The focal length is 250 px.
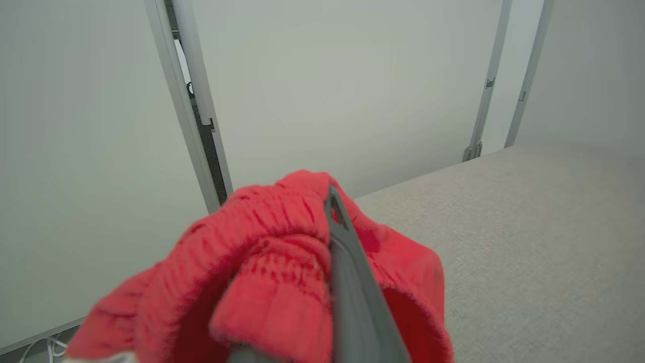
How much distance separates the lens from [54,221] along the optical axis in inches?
19.03

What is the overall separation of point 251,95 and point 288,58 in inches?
4.83

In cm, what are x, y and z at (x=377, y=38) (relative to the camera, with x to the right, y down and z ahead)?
(15.2, -37.7, 64.7)

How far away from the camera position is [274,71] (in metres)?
0.569

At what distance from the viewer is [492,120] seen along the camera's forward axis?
0.989 meters

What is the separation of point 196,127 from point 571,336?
68.3 cm

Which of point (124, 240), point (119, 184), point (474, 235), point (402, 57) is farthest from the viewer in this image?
point (402, 57)

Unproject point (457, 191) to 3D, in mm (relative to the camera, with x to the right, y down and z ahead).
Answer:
(273, 24, 481)

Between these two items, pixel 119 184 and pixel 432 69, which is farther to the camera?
pixel 432 69

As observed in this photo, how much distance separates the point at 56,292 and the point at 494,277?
88.2cm

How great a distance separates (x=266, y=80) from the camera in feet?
1.873

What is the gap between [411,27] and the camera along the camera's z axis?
0.678 m

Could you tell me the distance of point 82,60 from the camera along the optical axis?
1.340ft

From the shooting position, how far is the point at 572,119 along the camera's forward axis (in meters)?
0.723

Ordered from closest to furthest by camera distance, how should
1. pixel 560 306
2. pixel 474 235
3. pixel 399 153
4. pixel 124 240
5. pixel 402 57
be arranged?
pixel 560 306 → pixel 474 235 → pixel 124 240 → pixel 402 57 → pixel 399 153

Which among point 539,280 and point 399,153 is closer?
point 539,280

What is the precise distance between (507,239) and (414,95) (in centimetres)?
57.5

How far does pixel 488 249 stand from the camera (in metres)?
0.340

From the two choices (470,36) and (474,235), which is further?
(470,36)

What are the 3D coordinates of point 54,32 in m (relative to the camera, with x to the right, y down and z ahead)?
(-0.440, -0.245, 0.374)

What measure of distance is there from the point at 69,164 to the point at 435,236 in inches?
26.80

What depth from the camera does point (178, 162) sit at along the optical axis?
0.559 metres

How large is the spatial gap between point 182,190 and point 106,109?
22.3 cm
